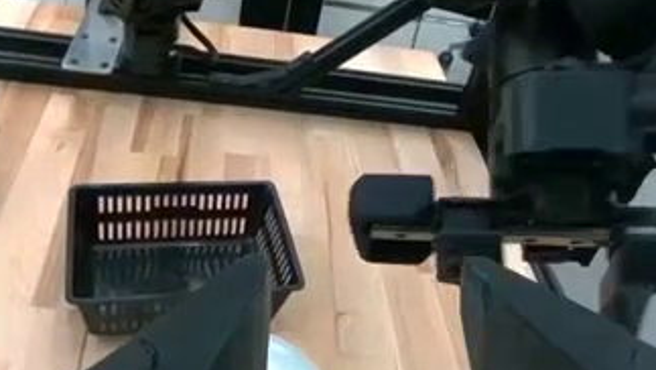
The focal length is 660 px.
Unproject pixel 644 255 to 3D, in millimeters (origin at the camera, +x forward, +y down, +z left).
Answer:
(275, 29, -130)

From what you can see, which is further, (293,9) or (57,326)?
(293,9)

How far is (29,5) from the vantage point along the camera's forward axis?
759 mm

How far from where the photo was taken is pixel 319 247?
21.88 inches

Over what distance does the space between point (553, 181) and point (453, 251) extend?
53 millimetres

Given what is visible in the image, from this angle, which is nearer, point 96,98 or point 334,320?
point 334,320

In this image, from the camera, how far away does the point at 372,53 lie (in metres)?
0.811

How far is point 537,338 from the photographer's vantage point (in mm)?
79

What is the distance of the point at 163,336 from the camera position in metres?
0.076

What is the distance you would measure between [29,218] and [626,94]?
0.439 m

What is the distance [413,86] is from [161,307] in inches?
16.68

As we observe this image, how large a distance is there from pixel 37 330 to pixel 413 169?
14.92 inches

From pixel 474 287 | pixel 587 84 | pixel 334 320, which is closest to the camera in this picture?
pixel 474 287

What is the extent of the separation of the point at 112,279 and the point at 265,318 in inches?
16.31

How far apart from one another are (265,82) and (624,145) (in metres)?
0.473

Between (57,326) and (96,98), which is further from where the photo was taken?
(96,98)

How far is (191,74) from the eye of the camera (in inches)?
27.27

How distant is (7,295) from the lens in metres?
0.454

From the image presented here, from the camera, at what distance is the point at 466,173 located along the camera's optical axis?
67.7 cm

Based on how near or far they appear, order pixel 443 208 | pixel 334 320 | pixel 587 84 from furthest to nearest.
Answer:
pixel 334 320 → pixel 443 208 → pixel 587 84

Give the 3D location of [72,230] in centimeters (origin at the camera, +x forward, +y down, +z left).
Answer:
(44.5, 3.1, 17.5)

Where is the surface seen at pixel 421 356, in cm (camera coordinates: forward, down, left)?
(48.9, 12.6, -6.8)

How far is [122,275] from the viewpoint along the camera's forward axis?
19.07 inches
